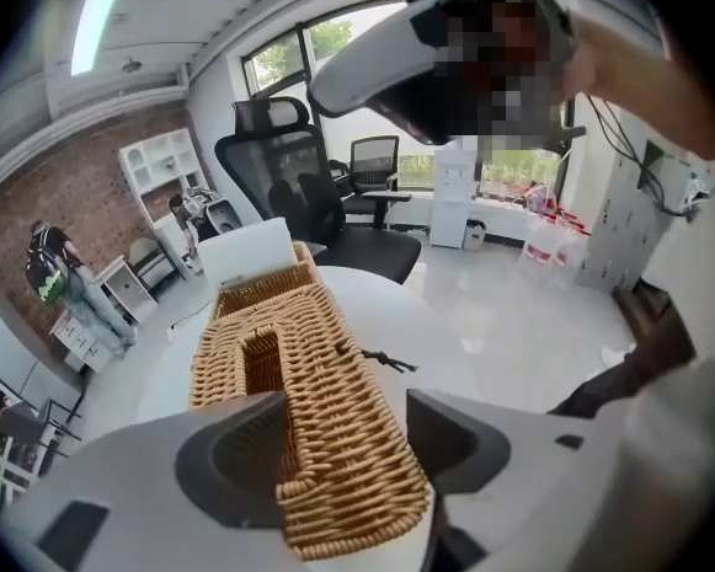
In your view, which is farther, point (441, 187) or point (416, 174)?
point (416, 174)

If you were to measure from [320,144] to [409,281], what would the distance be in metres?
1.050

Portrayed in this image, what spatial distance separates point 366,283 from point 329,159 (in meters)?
2.446

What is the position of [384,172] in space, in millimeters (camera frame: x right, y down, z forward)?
(254, -1042, 1572)

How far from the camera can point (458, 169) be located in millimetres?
1237

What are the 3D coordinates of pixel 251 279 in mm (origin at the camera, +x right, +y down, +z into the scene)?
(-114, -8, 184)

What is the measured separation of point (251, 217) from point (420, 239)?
2.571 m

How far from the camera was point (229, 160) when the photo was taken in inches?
20.59

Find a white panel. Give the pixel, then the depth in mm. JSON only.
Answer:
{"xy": [246, 250], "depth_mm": 171}

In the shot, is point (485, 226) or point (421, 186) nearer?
point (485, 226)

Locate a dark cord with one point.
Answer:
(383, 358)

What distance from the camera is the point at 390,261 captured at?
0.733m

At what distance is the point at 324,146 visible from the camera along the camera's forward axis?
2.657 ft

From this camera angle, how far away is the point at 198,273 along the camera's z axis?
2.005m

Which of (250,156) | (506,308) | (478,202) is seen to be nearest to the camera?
(250,156)

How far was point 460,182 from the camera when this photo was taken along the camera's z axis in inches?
50.76

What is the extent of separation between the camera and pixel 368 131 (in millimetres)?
1768

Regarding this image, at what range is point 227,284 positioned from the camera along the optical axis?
17.6 cm

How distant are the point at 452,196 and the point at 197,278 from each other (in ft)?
9.592
